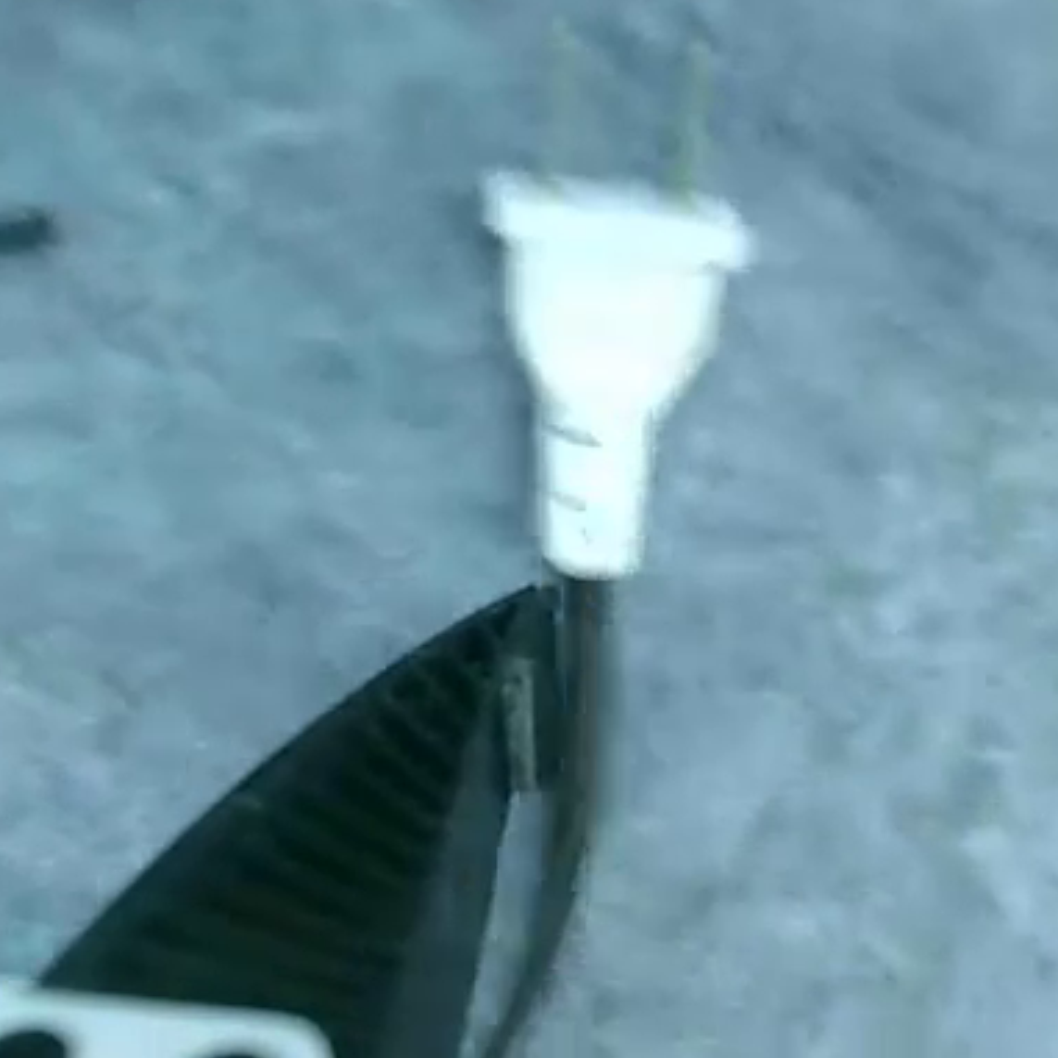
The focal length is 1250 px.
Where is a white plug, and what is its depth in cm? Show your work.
Location: (620, 265)
Edge pixels: (619, 181), (619, 576)
Span in pixels = 576 − 181 = 395 px
True span ≈ 4.3 cm
Distance = focal length × true span ÷ span in pixels = 1250 × 4.3 ÷ 395 = 13.6 cm
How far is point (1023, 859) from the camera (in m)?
0.153
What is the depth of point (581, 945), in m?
0.158
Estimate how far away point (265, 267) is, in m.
0.126
